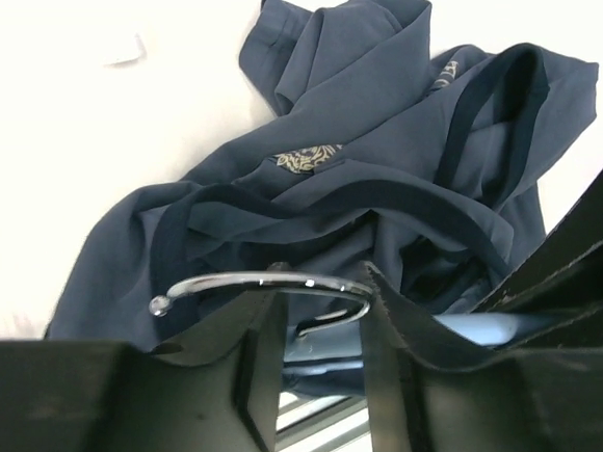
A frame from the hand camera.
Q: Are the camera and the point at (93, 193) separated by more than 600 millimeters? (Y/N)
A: N
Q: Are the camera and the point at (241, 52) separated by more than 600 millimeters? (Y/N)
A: N
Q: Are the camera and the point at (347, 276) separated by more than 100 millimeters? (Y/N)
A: Y
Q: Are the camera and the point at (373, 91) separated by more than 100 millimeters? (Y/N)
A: Y
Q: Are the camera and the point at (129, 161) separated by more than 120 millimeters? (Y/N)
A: Y
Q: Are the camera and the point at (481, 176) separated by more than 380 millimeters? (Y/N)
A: N
